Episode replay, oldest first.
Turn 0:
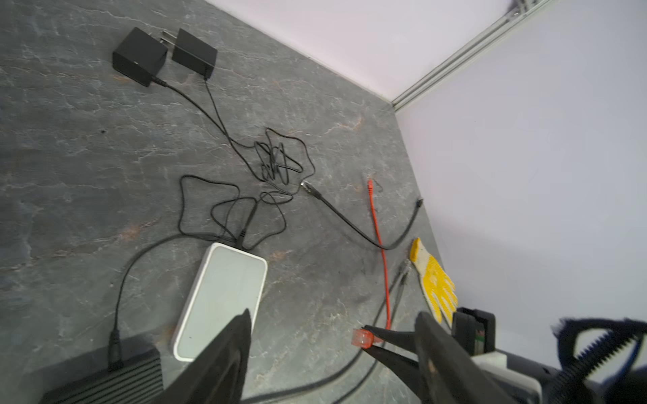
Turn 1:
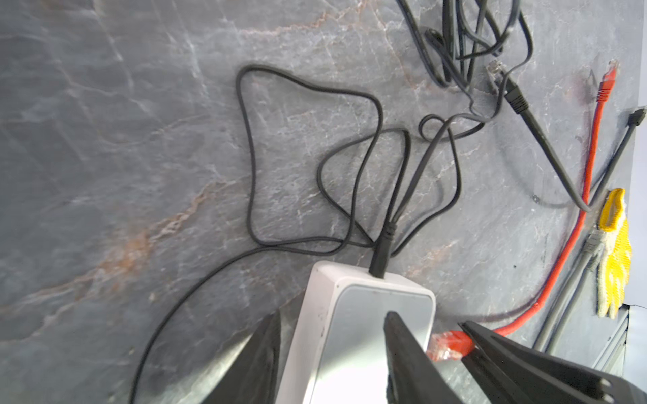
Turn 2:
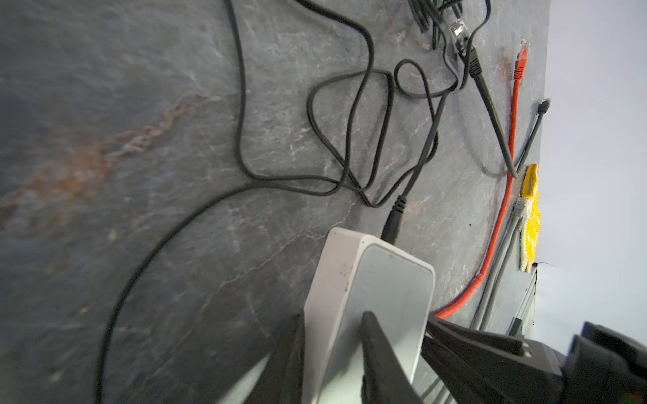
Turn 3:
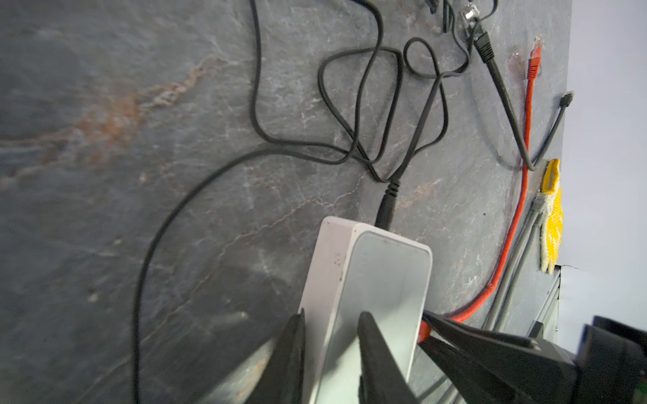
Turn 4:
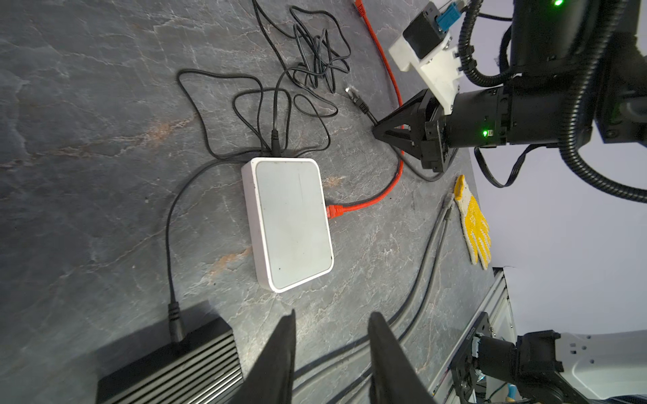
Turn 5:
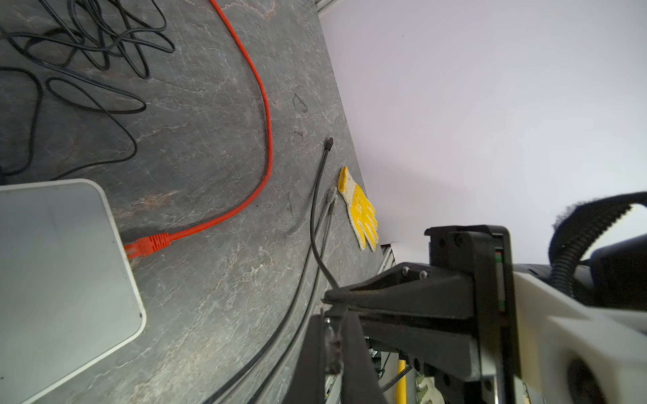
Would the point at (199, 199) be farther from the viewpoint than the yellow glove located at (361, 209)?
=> no
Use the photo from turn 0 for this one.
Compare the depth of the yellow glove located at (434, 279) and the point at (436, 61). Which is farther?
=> the point at (436, 61)
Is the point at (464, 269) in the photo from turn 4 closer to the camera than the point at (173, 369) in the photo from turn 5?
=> no
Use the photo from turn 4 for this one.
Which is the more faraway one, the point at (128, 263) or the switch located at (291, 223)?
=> the switch located at (291, 223)
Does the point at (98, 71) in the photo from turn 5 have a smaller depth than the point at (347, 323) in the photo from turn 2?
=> no
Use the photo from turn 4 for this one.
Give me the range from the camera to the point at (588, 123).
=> 0.198 m
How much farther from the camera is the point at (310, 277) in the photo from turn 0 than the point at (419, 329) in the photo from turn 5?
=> 0.224 m
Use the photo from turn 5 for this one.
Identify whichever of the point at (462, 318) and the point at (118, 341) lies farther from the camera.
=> the point at (118, 341)
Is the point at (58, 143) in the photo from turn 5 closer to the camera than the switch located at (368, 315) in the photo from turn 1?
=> no
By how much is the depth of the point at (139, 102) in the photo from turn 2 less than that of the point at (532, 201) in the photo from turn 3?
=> 0.285 m
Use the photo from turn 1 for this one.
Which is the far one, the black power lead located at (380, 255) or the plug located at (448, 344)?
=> the plug
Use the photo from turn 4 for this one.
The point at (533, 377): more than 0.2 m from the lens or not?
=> yes
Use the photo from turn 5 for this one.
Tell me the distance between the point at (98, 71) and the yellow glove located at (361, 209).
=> 0.489 m
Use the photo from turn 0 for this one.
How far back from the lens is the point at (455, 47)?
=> 0.670 m
